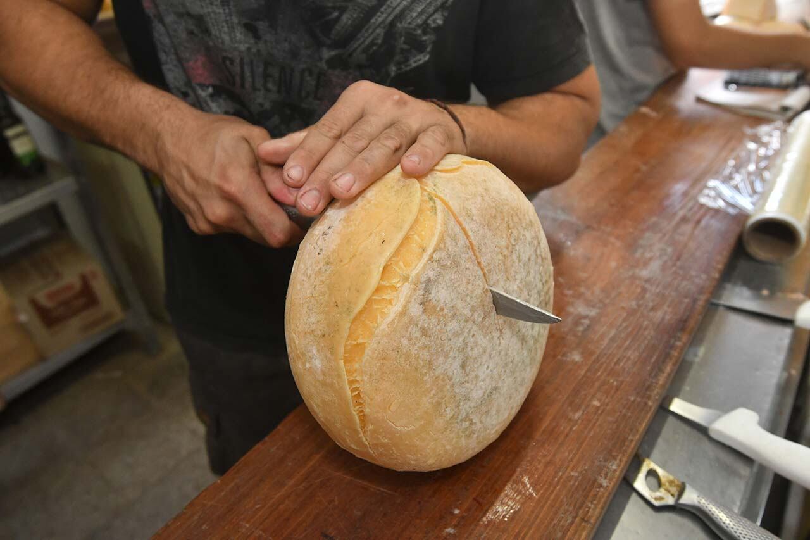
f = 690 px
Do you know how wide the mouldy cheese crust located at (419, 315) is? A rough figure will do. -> 262 mm.
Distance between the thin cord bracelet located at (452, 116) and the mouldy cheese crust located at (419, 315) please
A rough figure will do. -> 211 mm.
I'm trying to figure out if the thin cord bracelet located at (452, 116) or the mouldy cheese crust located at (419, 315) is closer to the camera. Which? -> The mouldy cheese crust.
